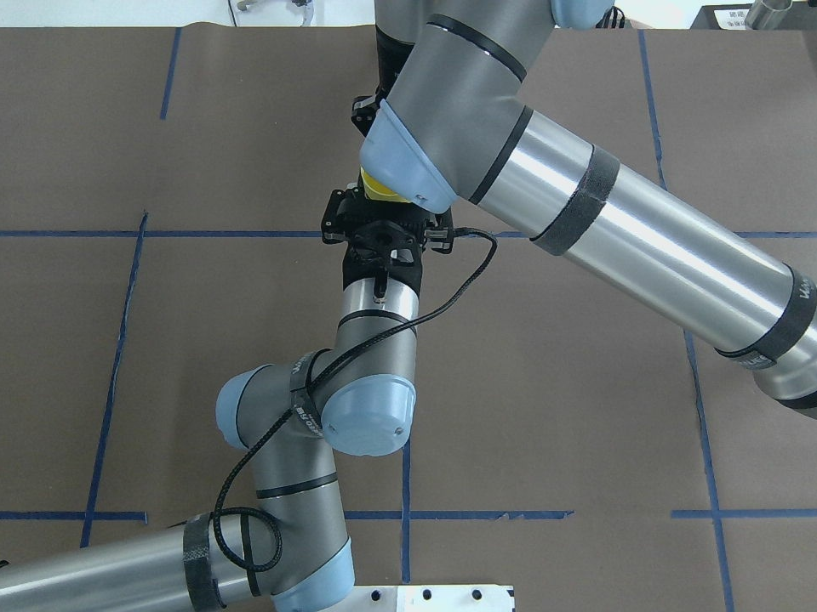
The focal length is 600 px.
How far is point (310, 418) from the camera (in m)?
0.520
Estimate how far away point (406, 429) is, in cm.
49.8
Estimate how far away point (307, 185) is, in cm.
93.0
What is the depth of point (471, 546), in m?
0.743
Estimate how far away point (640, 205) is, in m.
0.390
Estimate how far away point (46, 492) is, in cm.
76.1
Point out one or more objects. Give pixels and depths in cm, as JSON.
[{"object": "metal cup", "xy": [764, 15], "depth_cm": 107.7}]
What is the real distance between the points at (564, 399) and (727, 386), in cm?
22.5
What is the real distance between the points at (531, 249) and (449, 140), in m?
0.531
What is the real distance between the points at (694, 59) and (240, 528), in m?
1.011
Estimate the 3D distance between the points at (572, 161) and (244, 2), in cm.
106.1
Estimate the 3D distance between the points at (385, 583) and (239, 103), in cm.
76.3
